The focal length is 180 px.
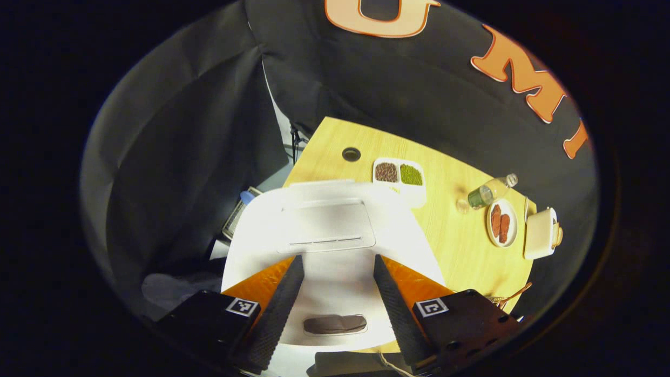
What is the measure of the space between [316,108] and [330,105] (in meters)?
0.09

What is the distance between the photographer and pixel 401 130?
24.31 inches

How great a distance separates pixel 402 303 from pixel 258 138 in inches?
37.08

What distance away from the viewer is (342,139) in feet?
1.89

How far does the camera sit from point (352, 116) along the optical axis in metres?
0.69

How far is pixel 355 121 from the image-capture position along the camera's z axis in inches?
27.73

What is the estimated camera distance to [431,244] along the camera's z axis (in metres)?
0.40

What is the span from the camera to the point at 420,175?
0.49 m

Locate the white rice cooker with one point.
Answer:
(326, 227)

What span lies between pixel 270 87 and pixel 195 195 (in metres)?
0.63

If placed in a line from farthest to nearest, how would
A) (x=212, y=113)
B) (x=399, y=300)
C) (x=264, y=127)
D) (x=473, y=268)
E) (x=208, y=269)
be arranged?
(x=264, y=127) → (x=208, y=269) → (x=212, y=113) → (x=473, y=268) → (x=399, y=300)

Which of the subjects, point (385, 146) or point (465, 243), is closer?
point (465, 243)

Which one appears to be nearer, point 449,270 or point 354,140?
point 449,270

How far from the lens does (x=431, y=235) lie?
1.344ft

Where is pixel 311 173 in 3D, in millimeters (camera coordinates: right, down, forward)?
(-69, -51, 511)

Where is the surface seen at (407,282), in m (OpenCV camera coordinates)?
(0.050, 0.073, 0.095)

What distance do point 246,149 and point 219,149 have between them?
19.3 centimetres

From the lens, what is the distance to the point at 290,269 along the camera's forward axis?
4.82 inches
